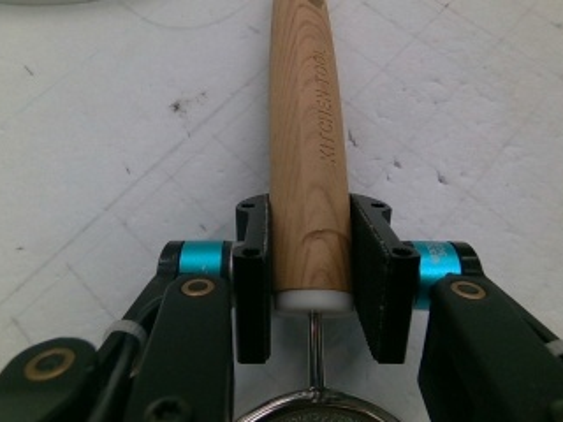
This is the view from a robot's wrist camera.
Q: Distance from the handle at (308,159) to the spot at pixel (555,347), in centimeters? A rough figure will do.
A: 6
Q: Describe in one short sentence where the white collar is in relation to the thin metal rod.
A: The white collar is next to the thin metal rod, at the end where the rod joins the handle.
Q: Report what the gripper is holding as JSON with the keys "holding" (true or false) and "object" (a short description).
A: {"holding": true, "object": "wood-look handle of a kitchen tool"}
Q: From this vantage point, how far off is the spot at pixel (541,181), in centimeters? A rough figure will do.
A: 12
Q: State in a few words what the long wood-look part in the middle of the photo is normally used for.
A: Holding a kitchen tool by hand
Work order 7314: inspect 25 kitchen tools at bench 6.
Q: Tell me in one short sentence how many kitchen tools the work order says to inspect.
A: The work order says to inspect 25 kitchen tools.
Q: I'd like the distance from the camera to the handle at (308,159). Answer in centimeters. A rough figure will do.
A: 9
